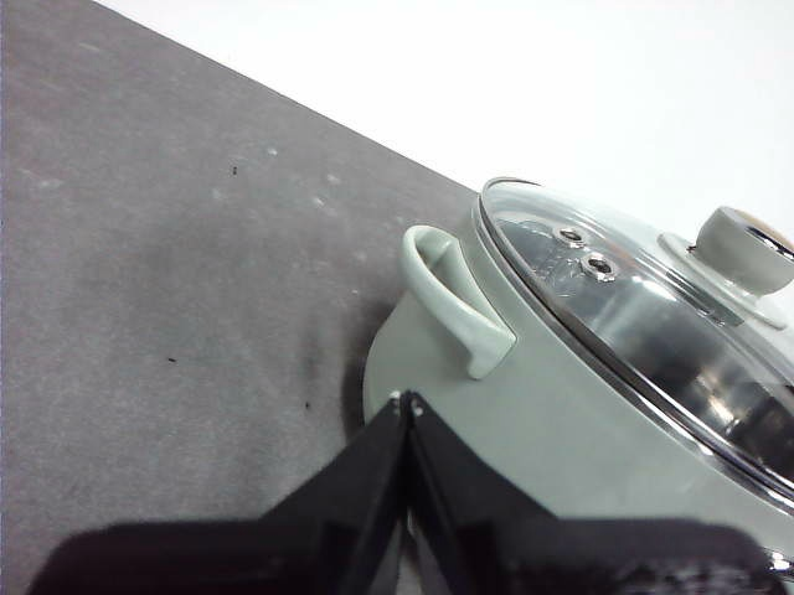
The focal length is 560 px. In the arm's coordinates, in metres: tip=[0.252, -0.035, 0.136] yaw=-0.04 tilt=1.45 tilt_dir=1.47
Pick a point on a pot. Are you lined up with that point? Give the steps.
Pot: at (602, 352)
Spot straight below the gripper: below the picture
Gap right in the picture ~ 0.070 m
Gap up in the picture ~ 0.058 m
Picture right, in the arm's axes = (cos(yaw), sin(yaw)) = (cos(-0.04), sin(-0.04)) = (0.999, -0.040)
Picture up, in the arm's axes = (-sin(yaw), cos(yaw)) = (0.040, 0.999)
Move = gap right * picture right + gap up * picture up = 0.070 * (0.999, -0.040) + 0.058 * (0.040, 0.999) = (0.072, 0.055) m
Target = tip + move = (0.252, -0.035) + (0.072, 0.055) = (0.324, 0.020) m
Length of the move = sqrt(0.072**2 + 0.055**2) = 0.091 m
Lined up (within 0.02 m)? 0.091 >= 0.02, so no
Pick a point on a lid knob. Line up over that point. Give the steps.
Lid knob: at (737, 244)
Spot straight below the gripper: below the picture
Gap right in the picture ~ 0.136 m
Gap up in the picture ~ 0.132 m
Picture right, in the arm's axes = (cos(yaw), sin(yaw)) = (cos(-0.04), sin(-0.04)) = (0.999, -0.040)
Picture up, in the arm's axes = (-sin(yaw), cos(yaw)) = (0.040, 0.999)
Move = gap right * picture right + gap up * picture up = 0.136 * (0.999, -0.040) + 0.132 * (0.040, 0.999) = (0.141, 0.126) m
Target = tip + move = (0.252, -0.035) + (0.141, 0.126) = (0.393, 0.091) m
Length of the move = sqrt(0.141**2 + 0.126**2) = 0.189 m
Lined up to begin with (within 0.02 m)? 0.189 >= 0.02, so no
